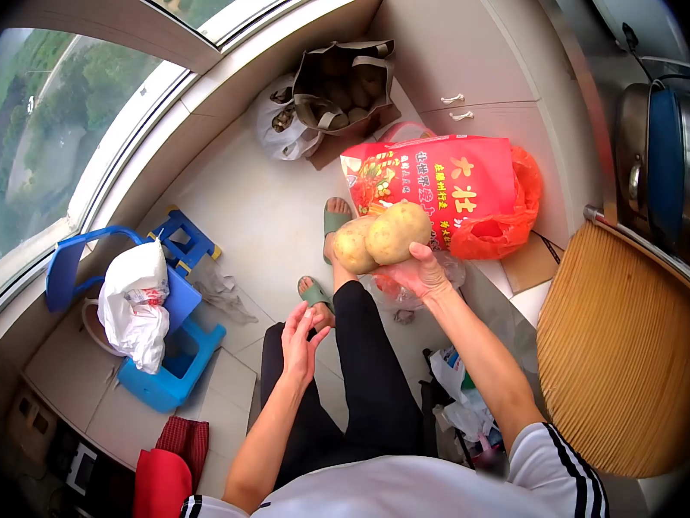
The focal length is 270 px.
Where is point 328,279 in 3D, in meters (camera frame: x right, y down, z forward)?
(-0.067, 0.082, 1.059)

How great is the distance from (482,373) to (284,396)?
0.304 meters

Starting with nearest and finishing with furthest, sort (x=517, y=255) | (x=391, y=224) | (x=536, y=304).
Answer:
(x=391, y=224)
(x=536, y=304)
(x=517, y=255)

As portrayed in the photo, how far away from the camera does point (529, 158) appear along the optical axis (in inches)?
16.19

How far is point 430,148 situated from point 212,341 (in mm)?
1193

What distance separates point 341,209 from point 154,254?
0.644 metres

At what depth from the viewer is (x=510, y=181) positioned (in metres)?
0.405

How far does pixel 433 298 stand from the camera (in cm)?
40.3

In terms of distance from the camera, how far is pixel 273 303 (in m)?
1.129

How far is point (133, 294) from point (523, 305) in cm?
102.2

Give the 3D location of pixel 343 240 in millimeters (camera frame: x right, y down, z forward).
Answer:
(-2, -27, 397)

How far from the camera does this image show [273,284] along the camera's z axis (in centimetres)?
109.0

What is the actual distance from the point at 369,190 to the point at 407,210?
23.4 centimetres

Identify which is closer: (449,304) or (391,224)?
(391,224)

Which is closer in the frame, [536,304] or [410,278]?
[410,278]

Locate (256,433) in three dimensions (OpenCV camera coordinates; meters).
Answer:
(-0.134, 0.265, 0.321)

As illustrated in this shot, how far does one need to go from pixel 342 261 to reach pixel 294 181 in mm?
625

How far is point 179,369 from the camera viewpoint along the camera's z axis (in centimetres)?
123.5

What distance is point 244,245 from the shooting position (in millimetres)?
1015

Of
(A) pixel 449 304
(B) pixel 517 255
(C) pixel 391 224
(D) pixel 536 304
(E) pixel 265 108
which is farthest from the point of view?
(E) pixel 265 108

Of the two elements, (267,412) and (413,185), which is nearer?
(267,412)

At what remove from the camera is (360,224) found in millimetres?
414

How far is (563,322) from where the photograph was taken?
347 millimetres
